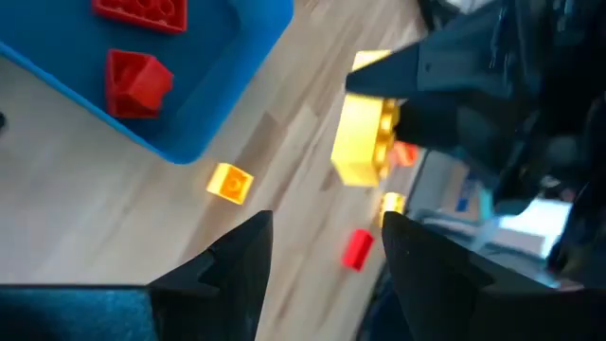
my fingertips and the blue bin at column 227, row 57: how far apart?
26.0 cm
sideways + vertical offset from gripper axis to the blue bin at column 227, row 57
left by 9.0 cm / up by 6.0 cm
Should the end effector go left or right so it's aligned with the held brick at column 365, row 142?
right
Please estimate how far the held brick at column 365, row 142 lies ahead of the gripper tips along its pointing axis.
5.4 cm
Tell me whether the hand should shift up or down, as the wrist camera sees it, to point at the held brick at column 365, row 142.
up
